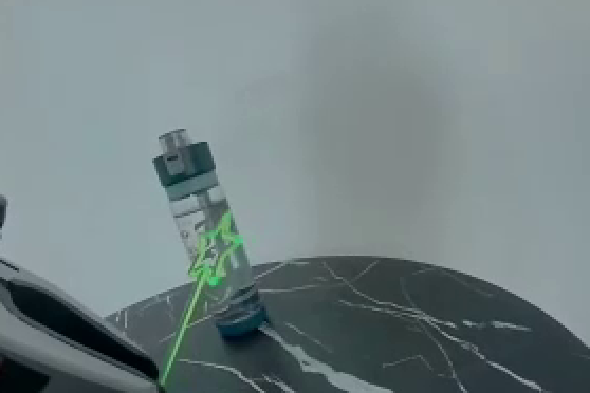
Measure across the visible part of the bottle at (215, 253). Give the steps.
True size ≈ 25.4 cm
Edges: (176, 132), (241, 333)
Size in pixels = √((241 − 176)² + (333 − 132)²) = 211 px
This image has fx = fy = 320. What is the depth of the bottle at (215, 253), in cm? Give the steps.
Depth = focal length × true size / size in pixels = 320 × 25.4 / 211 = 38.5 cm
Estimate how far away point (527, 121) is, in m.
0.410
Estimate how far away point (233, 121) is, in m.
0.649
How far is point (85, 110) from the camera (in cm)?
78.8
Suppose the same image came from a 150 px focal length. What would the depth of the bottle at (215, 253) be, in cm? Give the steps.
Depth = focal length × true size / size in pixels = 150 × 25.4 / 211 = 18.1 cm
